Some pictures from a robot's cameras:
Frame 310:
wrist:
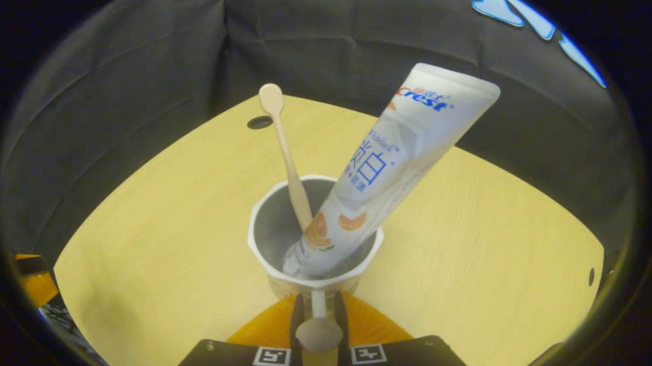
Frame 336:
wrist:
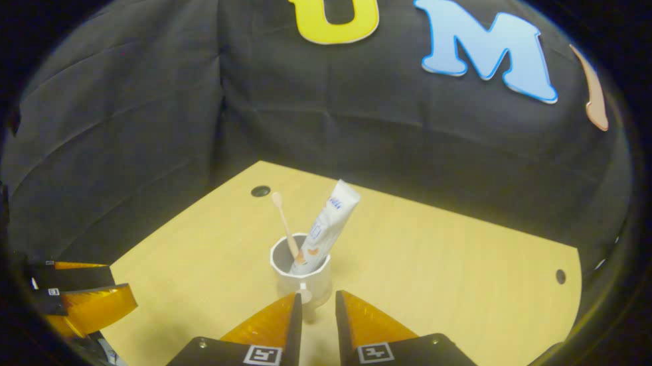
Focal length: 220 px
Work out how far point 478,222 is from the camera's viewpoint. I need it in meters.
0.486
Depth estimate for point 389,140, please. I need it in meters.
0.611
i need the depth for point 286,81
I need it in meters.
0.685
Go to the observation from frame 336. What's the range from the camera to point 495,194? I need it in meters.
0.477
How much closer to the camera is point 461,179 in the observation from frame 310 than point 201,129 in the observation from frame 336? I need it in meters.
0.503
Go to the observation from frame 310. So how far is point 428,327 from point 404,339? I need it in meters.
0.181
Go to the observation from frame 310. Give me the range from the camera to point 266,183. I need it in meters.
0.348
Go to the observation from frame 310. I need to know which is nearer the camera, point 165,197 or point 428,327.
point 428,327
